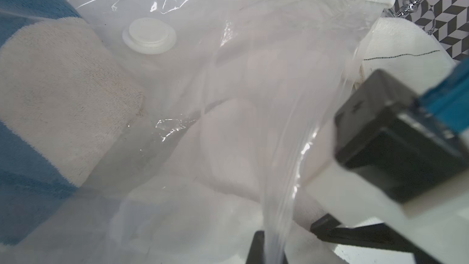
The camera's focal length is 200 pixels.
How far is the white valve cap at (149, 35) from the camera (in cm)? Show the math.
Physical span ≈ 4.1 cm
Edge pixels: (145, 54), (153, 18)
Span in the image = sqrt((153 - 145)^2 + (54 - 18)^2) = 37 px
Depth = focal length * physical span / span in the image = 200 * 4.1 / 37 = 22.2 cm
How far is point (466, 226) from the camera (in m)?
0.072
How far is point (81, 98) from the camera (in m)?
0.160
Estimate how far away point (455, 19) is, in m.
0.472
